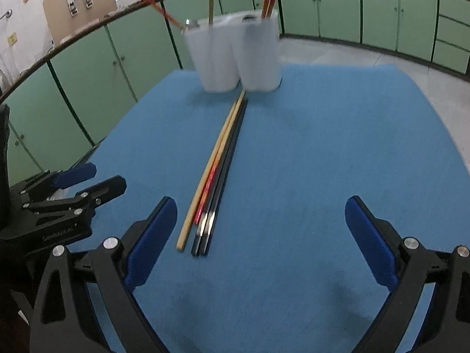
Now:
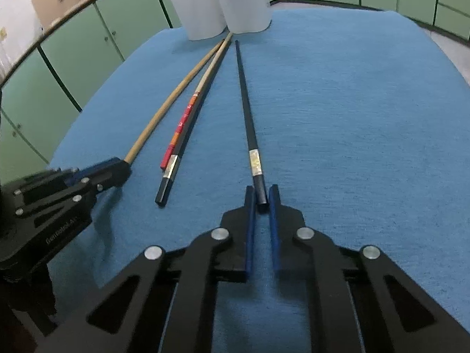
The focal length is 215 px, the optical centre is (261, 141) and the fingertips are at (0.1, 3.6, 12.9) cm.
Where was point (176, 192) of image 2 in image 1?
[210, 246]
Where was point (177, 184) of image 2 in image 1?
[213, 241]
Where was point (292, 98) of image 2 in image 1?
[299, 167]
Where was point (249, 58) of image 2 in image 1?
[262, 121]
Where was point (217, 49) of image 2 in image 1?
[233, 111]
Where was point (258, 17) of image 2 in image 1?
[270, 77]
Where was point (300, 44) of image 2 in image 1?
[309, 109]
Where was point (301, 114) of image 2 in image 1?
[309, 183]
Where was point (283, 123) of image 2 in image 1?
[295, 191]
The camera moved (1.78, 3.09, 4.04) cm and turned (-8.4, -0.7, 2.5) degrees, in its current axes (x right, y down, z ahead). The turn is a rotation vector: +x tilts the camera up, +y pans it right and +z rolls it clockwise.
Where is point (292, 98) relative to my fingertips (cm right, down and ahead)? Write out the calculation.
Match in image 1: (299, 167)
Lens distortion: small
Without the rotation = (299, 167) rotated by (8.4, 0.7, -2.5) degrees = (302, 134)
Shift in y = 134 - 98 = 36 px
Pixels from centre = 134 - 141 = -7 px
Depth = (focal length * move down - pixels from centre * move ahead) / shift = (215 * 3.09 - (-7) * 4.04) / 36 = (664.35 - (-28.28)) / 36 = 692.63 / 36 = 19.2 cm
Right of the camera = (x - centre x) * depth / focal length = (292 - 261) * 19.2 / 215 = 2.8 cm
Down from the camera = (y - centre y) * depth / focal length = (98 - 141) * 19.2 / 215 = -3.8 cm
Offset = (right, down, depth) - fingertips = (2.8, -3.8, 19.2) - (0.1, 3.6, 12.9) = (2.7, -7.4, 6.3) cm
Would closing now pinch that exact spot? no
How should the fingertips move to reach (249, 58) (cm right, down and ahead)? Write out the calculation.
Match in image 1: (262, 121)
Lens distortion: too large to triangulate
Depth by eye ≈ 24.7 cm
Right of the camera ≈ -1.4 cm
Down from the camera ≈ -10.0 cm
Offset = (right, down, depth) - fingertips = (-1.4, -10.0, 24.7) - (0.1, 3.6, 12.9) = (-1.5, -13.6, 11.8) cm
Would closing now pinch that exact spot? no
